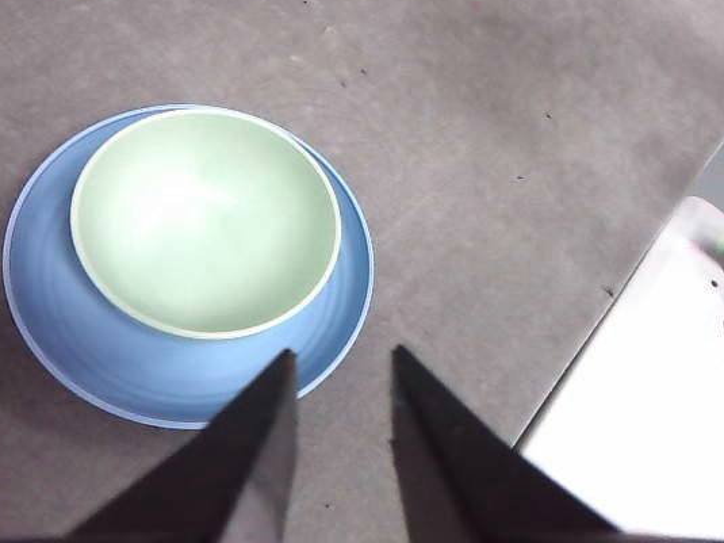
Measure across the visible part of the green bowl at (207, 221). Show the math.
Physical size: about 14.6 cm
Edge pixels: (71, 223), (340, 223)
Apparent size = 340 - 71 = 269 px
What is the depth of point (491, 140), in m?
0.493
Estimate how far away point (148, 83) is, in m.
0.426
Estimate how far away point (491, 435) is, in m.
0.087
